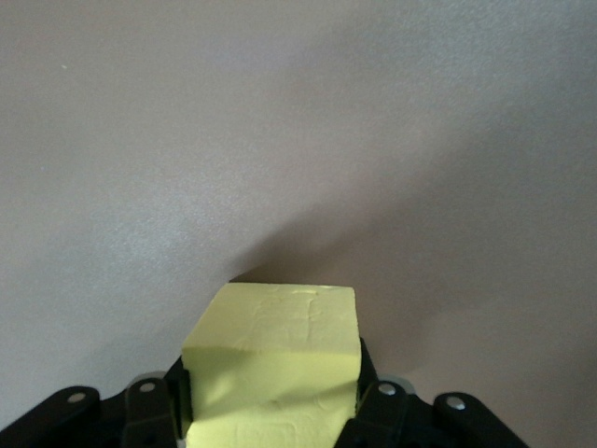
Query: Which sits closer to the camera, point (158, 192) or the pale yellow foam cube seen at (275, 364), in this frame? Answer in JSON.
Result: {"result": "pale yellow foam cube seen at (275, 364)"}
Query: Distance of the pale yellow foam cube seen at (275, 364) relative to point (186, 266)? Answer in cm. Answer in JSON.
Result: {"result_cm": 7.9}
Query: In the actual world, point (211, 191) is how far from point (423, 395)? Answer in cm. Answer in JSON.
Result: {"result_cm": 14.7}
